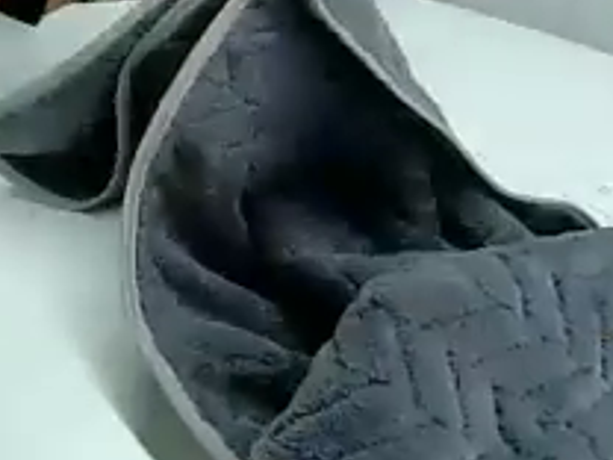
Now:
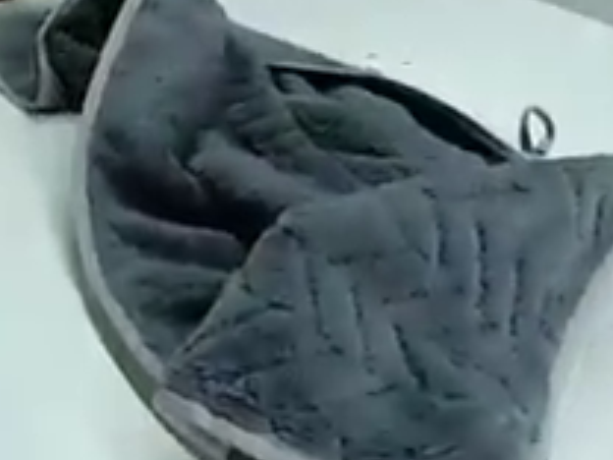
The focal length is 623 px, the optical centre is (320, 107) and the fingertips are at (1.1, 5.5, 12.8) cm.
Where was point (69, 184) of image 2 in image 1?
[112, 248]
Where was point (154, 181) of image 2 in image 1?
[210, 245]
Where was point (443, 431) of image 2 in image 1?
out of view
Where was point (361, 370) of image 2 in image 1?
[460, 440]
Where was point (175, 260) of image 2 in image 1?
[228, 324]
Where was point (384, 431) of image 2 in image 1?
out of view
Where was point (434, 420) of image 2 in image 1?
out of view
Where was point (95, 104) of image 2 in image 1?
[146, 167]
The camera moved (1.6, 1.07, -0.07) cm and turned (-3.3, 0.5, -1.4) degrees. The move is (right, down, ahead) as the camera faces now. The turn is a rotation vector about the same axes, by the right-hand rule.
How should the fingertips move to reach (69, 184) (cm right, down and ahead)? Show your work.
Match in image 1: (112, 248)
Lens distortion: too large to triangulate
Depth ≈ 30.7 cm
Right of the camera ≈ -13.2 cm
Down from the camera ≈ 4.1 cm
From the fingertips = (right, down, depth) - fingertips = (-13.2, 4.1, 30.7) - (1.1, 5.5, 12.8) = (-14.3, -1.4, 17.9) cm
Between the fingers? no
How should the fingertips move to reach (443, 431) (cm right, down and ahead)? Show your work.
Match in image 1: out of view, so can't triangulate
Depth ≈ 14.5 cm
Right of the camera ≈ 3.2 cm
Down from the camera ≈ 8.5 cm
From the fingertips = (right, down, depth) - fingertips = (3.2, 8.5, 14.5) - (1.1, 5.5, 12.8) = (2.1, 3.0, 1.7) cm
Between the fingers? no
